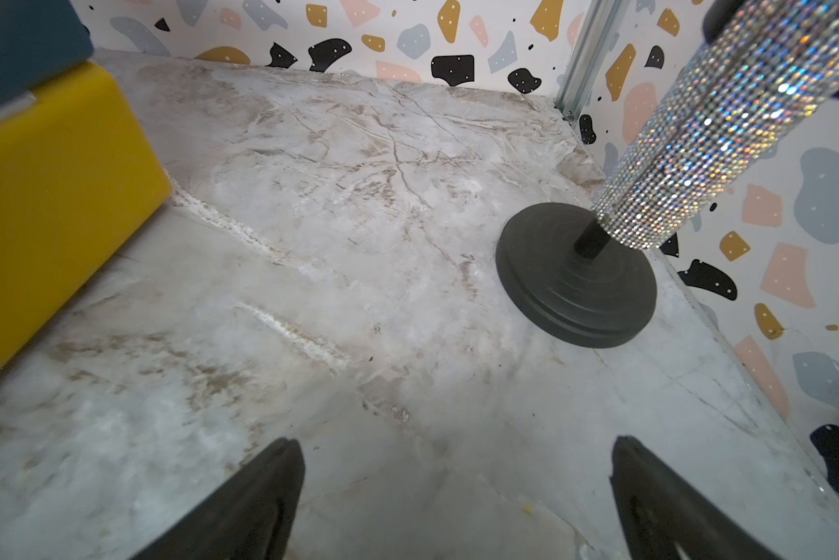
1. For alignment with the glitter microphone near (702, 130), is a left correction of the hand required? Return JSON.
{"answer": false}
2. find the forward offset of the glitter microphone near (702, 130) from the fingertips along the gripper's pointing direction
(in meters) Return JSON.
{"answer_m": 0.053}
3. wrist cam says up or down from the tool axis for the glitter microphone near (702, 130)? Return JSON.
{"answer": "up"}
